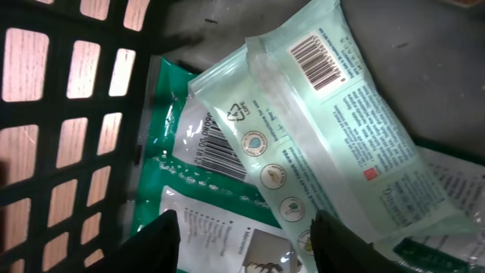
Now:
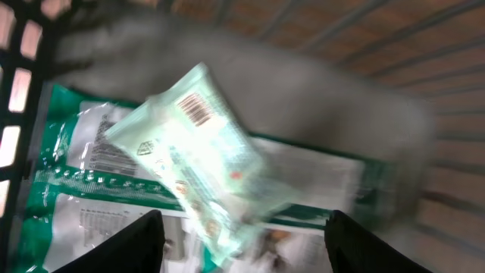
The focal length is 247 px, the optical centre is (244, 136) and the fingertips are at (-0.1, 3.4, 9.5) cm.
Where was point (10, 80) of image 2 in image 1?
[111, 59]
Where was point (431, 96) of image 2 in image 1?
out of view
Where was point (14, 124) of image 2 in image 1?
[115, 111]
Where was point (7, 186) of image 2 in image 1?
[109, 172]
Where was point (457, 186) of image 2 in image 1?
out of view
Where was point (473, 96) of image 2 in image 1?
out of view
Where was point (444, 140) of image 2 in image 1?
out of view
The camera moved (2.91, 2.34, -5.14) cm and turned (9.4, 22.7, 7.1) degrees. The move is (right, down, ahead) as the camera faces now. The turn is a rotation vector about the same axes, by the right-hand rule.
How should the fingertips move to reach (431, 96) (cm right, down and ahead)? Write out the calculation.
Match in image 1: out of view, so can't triangulate
Depth ≈ 23.4 cm
Right of the camera ≈ 17.9 cm
Down from the camera ≈ -3.8 cm
Offset = (right, down, depth) − fingertips = (17.9, -3.8, 23.4) − (-0.1, 3.4, 9.5) = (18.0, -7.2, 13.9) cm
Between the fingers? no
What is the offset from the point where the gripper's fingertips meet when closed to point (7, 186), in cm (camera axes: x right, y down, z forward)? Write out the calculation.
Match in image 1: (109, 172)
Lens distortion: small
With the camera's turn undone = (109, 172) rotated by (-9.4, -22.7, -7.1) degrees = (-67, 273)
Parallax in y = 273 − 186 = 87 px
Pixels from centre = 273 − 136 = 137 px
Depth = (focal length × move down − pixels from centre × move ahead) / parallax = (247 × 2.34 − 137 × (-5.14)) / 87 = (577.98 − (-704.18)) / 87 = 1282.16 / 87 = 14.7 cm
Right of the camera ≈ -14.3 cm
Down from the camera ≈ 3.0 cm
Offset = (right, down, depth) − fingertips = (-14.3, 3.0, 14.7) − (-0.1, 3.4, 9.5) = (-14.2, -0.4, 5.2) cm
Between the fingers? no
